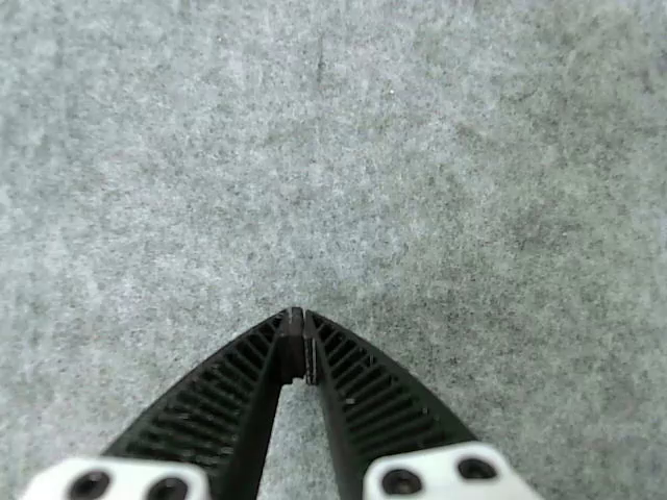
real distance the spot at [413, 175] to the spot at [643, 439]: 9.4 cm
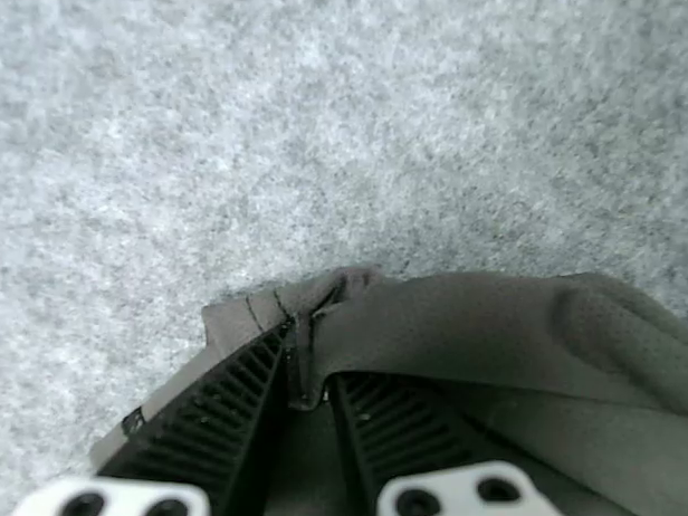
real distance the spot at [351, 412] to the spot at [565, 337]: 5.4 cm
